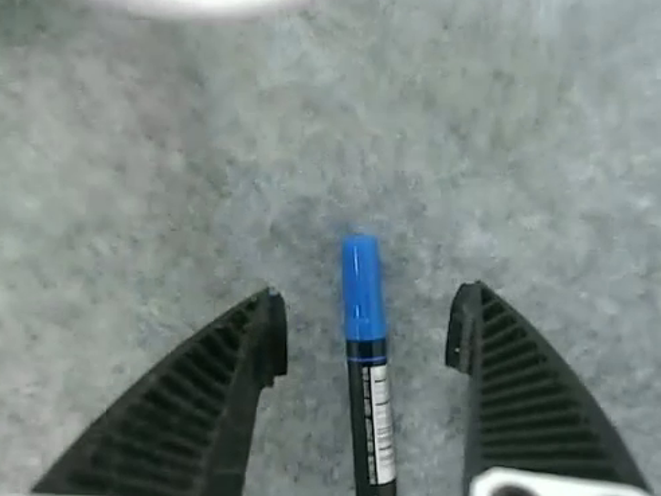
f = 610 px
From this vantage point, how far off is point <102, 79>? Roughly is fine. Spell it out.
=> Sixteen centimetres.
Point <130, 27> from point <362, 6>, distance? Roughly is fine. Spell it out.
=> Six centimetres.
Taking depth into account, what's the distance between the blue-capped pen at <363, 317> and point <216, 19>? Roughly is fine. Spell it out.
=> Nine centimetres.
